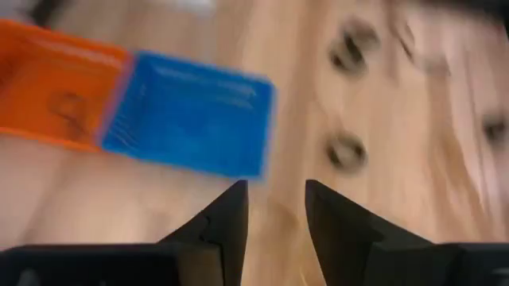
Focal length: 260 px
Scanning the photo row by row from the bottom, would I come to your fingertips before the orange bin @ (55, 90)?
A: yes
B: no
A
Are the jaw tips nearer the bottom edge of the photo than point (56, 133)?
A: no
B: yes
B
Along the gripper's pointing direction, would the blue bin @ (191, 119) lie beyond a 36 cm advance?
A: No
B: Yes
A
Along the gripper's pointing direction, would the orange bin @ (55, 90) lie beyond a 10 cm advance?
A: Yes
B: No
A
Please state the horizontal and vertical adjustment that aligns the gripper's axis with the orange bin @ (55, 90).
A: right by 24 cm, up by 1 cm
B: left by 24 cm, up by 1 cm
B
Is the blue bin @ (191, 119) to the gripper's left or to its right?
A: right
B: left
B
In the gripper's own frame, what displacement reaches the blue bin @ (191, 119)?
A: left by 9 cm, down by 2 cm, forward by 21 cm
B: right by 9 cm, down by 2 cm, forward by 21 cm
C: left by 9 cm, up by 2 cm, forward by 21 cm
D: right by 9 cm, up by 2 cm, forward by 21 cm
A
